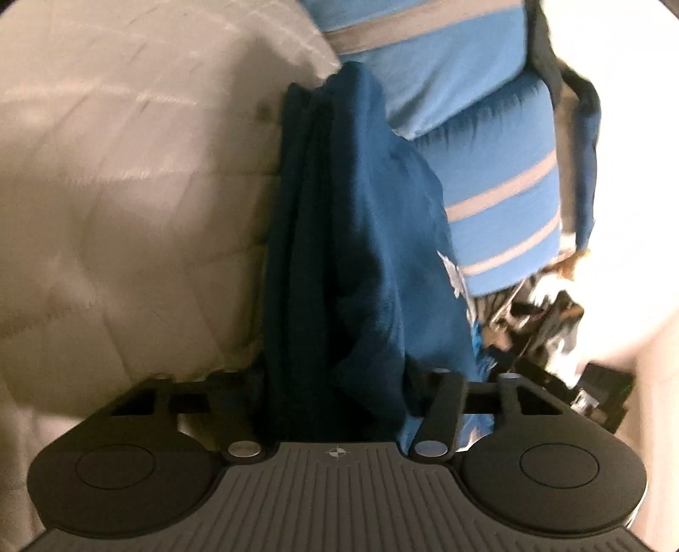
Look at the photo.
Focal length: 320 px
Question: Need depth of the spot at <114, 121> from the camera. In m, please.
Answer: 0.077 metres.

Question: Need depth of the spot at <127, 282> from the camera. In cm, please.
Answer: 8.2 centimetres.

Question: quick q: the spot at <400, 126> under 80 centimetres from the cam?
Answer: Yes.

